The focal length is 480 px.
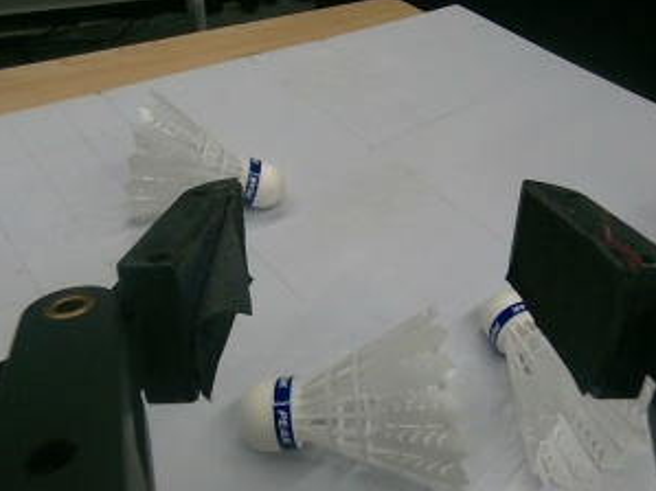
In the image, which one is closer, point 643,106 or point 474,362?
point 474,362

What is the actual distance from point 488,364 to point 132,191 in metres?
0.185

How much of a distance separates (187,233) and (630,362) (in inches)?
3.14

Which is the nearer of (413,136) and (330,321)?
(330,321)

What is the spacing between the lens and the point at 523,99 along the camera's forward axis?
0.401 metres

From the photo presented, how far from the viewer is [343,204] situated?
28.2 centimetres

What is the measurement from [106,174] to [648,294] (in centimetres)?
27.7

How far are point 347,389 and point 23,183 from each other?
21.8cm

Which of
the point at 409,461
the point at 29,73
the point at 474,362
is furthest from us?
the point at 29,73

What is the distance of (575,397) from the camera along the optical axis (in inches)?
6.11

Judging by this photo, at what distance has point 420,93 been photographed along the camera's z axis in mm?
389

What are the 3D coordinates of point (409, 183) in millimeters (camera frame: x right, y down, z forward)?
(52, -40, 303)

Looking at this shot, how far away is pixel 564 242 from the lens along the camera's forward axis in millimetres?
88

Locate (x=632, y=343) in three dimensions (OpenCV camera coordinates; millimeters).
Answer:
(51, 16, 76)

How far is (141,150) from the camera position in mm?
220

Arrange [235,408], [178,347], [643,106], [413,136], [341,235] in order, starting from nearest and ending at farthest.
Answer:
[178,347]
[235,408]
[341,235]
[413,136]
[643,106]

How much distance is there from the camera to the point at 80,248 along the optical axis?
23.8 centimetres

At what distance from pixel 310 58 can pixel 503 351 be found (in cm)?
30.6

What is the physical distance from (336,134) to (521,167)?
0.132 metres

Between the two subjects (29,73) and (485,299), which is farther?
(29,73)

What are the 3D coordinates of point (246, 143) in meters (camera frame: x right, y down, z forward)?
(-0.052, -0.066, 0.314)

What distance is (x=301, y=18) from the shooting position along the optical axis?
1.698 feet

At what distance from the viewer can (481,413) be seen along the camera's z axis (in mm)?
197
